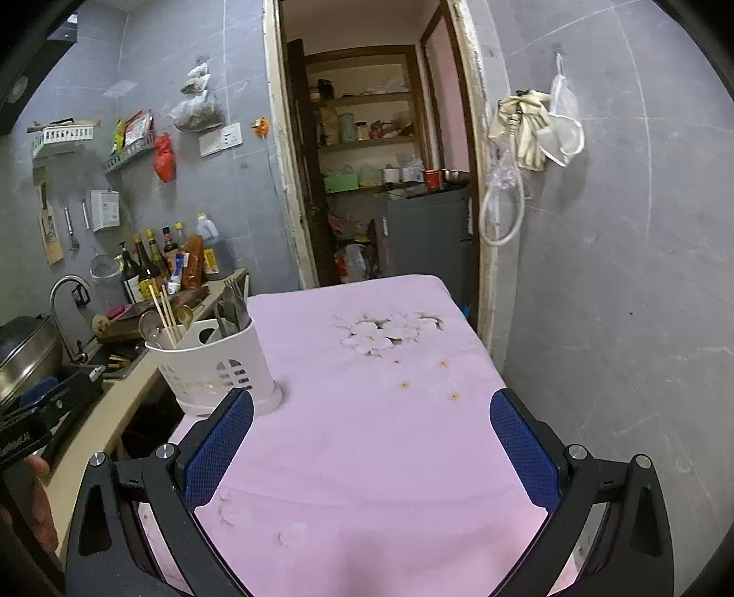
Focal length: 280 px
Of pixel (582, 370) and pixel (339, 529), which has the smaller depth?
Pixel (339, 529)
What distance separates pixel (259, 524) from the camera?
About 200 mm
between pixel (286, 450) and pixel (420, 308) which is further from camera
Pixel (420, 308)
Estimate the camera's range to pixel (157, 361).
About 315 mm
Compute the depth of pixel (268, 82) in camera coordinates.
About 696 mm
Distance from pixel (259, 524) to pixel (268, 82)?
About 1139 mm
